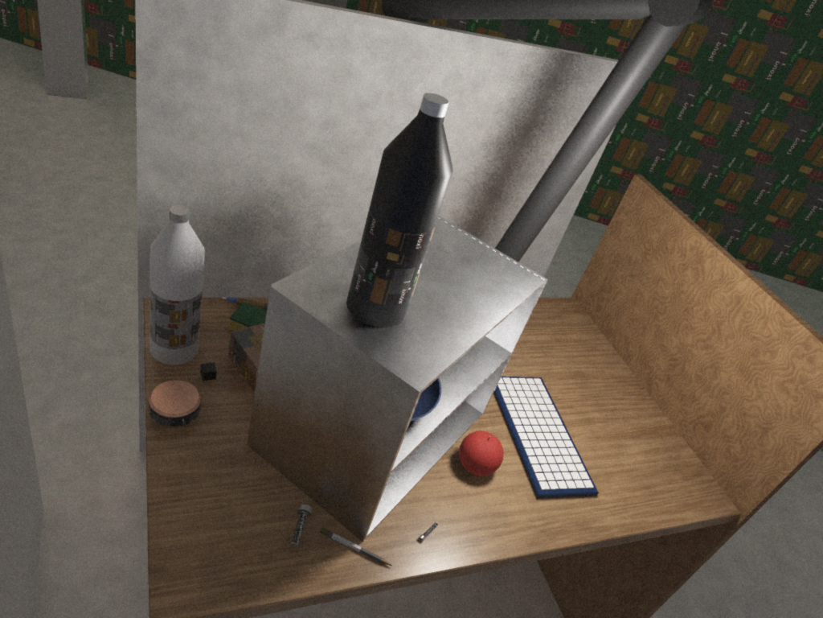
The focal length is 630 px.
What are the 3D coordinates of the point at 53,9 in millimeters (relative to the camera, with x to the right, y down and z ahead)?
(-1770, -1480, 3123)

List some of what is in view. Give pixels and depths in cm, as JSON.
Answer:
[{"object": "can", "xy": [174, 403], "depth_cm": 107.4}, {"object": "block", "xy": [208, 371], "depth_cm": 116.7}]

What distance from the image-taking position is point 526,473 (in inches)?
47.04

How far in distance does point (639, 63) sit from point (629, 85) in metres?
0.039

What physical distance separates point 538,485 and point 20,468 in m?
1.072

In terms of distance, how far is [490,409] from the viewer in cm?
131.1

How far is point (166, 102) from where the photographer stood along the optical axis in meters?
1.233

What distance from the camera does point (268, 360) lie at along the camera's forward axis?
0.953m

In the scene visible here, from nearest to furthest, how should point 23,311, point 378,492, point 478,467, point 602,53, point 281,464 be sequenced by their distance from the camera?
point 378,492 < point 281,464 < point 478,467 < point 23,311 < point 602,53

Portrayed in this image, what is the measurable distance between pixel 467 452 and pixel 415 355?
14.09 inches

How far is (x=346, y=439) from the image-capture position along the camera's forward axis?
36.22 inches

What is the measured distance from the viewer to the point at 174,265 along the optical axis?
3.436 ft

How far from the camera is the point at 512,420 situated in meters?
1.280

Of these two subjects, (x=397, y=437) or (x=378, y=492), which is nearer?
(x=397, y=437)

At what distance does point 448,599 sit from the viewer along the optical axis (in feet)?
5.734

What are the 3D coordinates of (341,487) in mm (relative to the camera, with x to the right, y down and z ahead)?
(-109, 275, 976)

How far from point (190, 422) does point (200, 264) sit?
27.2 centimetres

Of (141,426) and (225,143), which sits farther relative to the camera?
(141,426)
